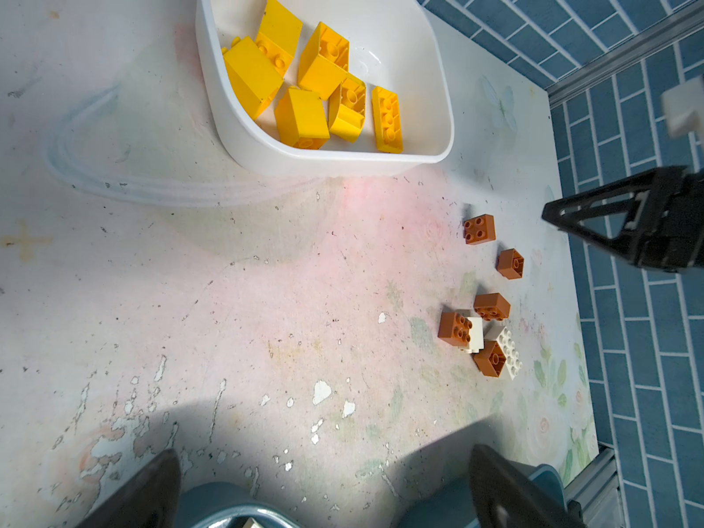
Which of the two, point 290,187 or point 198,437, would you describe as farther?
point 290,187

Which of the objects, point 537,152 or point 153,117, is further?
point 537,152

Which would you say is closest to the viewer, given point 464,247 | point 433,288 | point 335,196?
point 335,196

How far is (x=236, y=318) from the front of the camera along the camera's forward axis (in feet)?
0.750

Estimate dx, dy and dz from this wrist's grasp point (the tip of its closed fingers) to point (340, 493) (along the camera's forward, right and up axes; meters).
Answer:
(0.170, -0.001, -0.139)

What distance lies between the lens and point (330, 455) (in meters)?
0.259

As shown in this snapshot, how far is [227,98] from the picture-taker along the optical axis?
0.615 feet

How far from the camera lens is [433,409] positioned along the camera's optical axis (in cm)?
34.9

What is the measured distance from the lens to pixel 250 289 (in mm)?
240

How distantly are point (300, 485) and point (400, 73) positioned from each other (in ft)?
1.359

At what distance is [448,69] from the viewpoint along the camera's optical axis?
0.482 metres

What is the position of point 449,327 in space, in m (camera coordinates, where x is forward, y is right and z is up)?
(0.368, 0.116, -0.074)

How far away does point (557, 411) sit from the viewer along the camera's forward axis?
1.772ft

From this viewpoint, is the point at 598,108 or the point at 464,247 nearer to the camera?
the point at 464,247

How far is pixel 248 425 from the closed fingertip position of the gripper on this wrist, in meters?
0.162

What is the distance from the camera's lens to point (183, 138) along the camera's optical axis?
228 mm

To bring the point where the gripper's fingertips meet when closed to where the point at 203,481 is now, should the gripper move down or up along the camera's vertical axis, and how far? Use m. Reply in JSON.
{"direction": "down", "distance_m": 0.089}

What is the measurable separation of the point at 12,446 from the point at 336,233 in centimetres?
26.7

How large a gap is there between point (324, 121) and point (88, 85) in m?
0.173

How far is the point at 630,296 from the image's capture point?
2.116 ft

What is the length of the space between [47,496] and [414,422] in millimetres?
308

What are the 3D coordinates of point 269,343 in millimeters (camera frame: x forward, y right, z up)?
(242, -71, -64)

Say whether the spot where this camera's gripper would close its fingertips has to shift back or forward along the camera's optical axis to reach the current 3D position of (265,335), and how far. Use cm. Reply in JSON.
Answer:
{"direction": "forward", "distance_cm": 15.2}

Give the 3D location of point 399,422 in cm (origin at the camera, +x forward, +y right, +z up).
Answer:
(31.4, 5.0, -16.0)

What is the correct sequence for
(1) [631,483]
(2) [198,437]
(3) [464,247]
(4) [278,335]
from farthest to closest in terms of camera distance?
(1) [631,483] > (3) [464,247] > (4) [278,335] > (2) [198,437]

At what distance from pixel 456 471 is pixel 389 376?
0.156 m

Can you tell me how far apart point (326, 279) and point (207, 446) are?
16.2 cm
